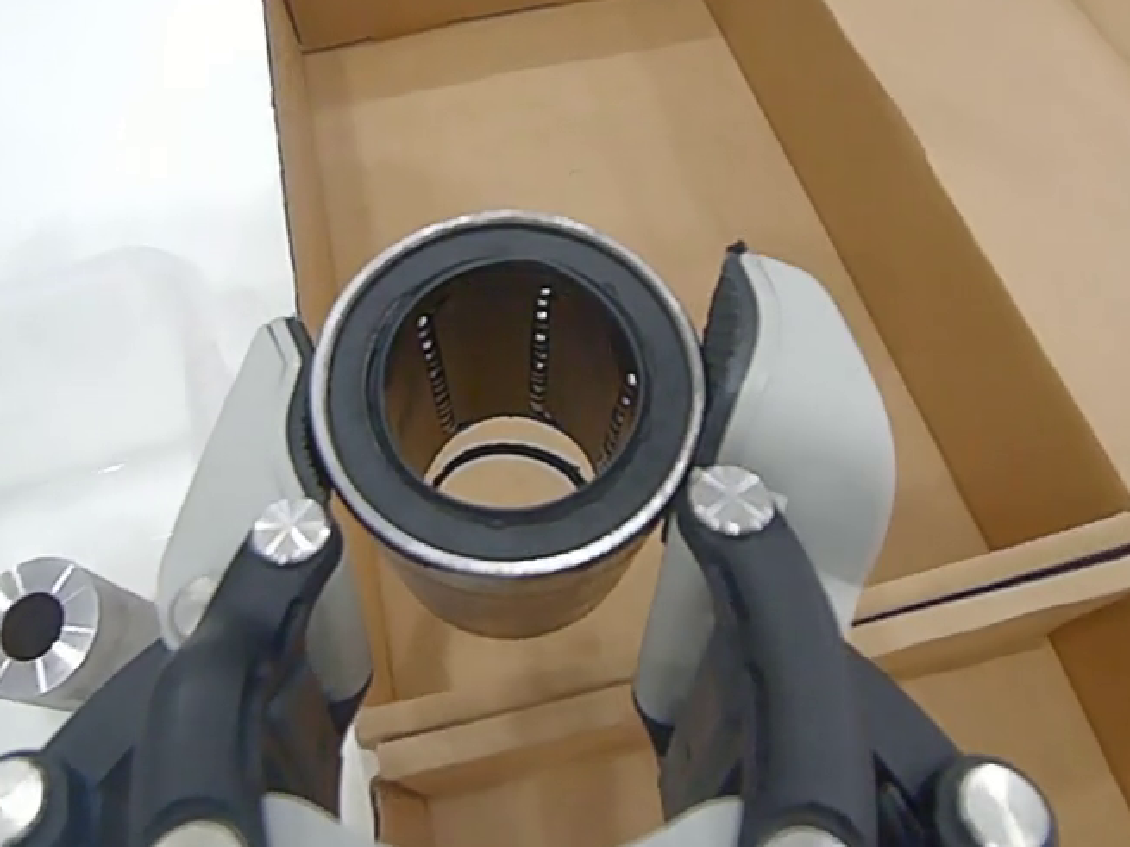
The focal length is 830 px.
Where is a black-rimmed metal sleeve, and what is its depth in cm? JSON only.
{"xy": [497, 575], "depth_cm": 9.7}
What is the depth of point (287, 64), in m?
0.337
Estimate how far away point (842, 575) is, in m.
0.095
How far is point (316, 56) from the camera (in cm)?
39.1
